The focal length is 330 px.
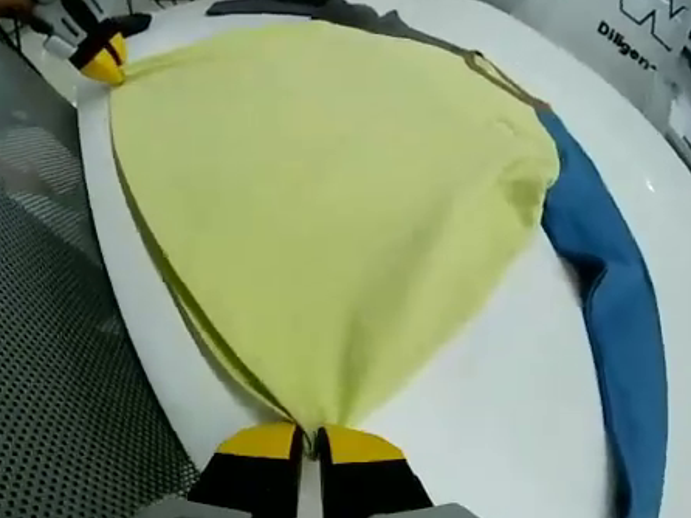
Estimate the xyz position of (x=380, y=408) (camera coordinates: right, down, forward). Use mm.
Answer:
(16, 62, 127)

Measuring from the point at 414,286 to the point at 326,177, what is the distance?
8.2 cm

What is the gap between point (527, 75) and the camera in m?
0.391

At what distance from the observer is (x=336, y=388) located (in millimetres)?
128

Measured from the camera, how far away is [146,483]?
0.091 m

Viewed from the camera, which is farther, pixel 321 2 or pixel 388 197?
pixel 321 2

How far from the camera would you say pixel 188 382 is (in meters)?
0.119

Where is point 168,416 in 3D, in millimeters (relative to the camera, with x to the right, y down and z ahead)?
(-72, 66, 110)

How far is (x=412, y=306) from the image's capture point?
0.502 ft

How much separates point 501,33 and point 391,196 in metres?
0.658

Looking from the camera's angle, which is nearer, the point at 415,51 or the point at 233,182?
the point at 233,182

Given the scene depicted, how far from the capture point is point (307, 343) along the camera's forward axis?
0.136 metres

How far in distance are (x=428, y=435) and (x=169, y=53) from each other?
403 millimetres

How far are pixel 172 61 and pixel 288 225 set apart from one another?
257 mm

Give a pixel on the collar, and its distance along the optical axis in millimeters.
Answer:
(496,87), 318 millimeters

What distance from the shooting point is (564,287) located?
179mm

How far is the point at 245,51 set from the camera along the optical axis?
277mm

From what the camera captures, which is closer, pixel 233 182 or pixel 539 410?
pixel 539 410
